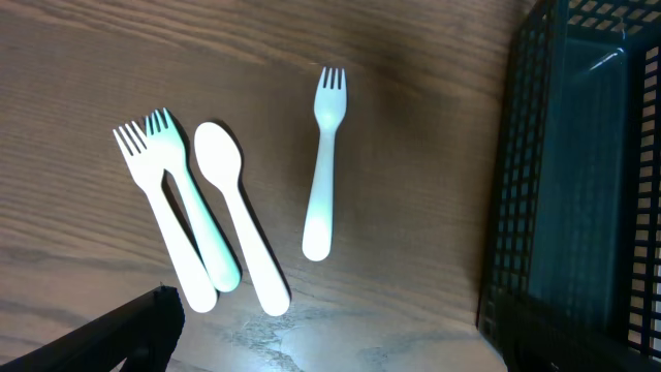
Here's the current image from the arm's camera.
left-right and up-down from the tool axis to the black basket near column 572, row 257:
19.2 cm right; 9.6 cm down
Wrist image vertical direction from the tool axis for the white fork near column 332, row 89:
up
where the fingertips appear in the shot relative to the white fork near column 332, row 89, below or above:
below
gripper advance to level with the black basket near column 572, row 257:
14.4 cm
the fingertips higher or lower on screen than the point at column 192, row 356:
higher
